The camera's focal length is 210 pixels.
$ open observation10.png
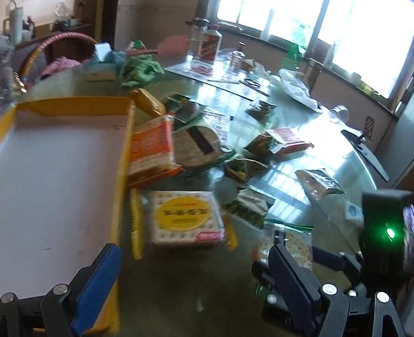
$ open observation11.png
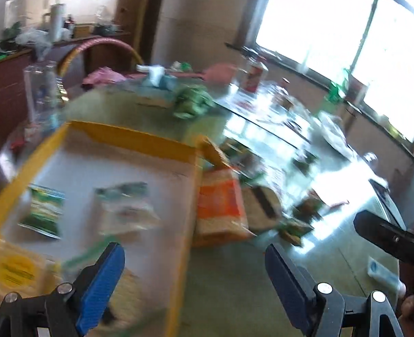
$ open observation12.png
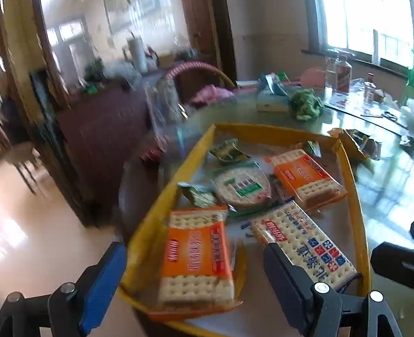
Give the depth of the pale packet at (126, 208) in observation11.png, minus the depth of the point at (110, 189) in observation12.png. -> -40.4 inches.
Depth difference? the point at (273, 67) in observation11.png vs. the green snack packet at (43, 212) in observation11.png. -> Approx. 51.1 inches.
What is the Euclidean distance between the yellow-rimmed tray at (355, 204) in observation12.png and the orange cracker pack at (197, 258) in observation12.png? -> Approx. 7.5 inches.
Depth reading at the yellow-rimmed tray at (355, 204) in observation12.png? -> Approx. 7.9 inches.
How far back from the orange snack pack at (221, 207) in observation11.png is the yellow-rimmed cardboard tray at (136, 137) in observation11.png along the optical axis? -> Approx. 1.9 inches.
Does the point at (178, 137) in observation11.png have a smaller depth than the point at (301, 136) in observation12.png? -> Nope.
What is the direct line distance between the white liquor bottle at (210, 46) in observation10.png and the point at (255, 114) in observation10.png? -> Approx. 18.4 inches.
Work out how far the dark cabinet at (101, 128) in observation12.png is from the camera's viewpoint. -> Approx. 44.7 inches.
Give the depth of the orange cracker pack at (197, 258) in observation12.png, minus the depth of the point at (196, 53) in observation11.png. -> -60.3 inches.
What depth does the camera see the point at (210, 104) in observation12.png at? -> Approx. 24.6 inches.
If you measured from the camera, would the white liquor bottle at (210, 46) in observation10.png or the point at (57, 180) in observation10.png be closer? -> The point at (57, 180) in observation10.png.
